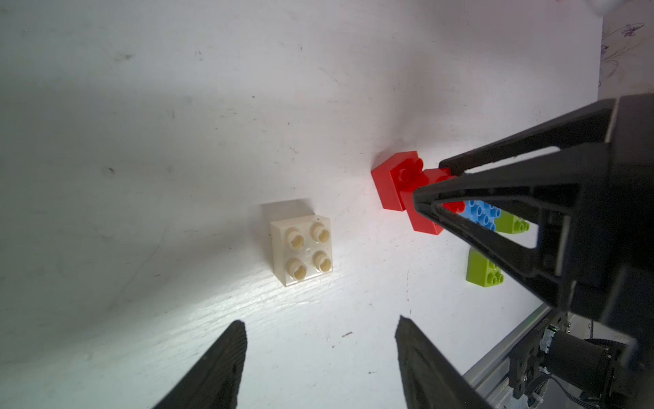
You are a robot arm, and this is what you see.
How far from the camera would you say the spot at pixel [292, 291] is in cm? Round it. Just the number.
15
Let me check the distance from the spot at pixel [376, 26] to the spot at pixel [292, 291]. (in cm) Round it. Just the number.
18
The spot at pixel [545, 26] from the spot at pixel [352, 332], distance in cm? Round it. Just the number.
42
In this picture, how far from the camera is the spot at pixel [326, 131] in cm? Round it. Just the number.
15
What's the camera's distance to the spot at pixel [99, 279] in cm? Round it. Just the number.
10
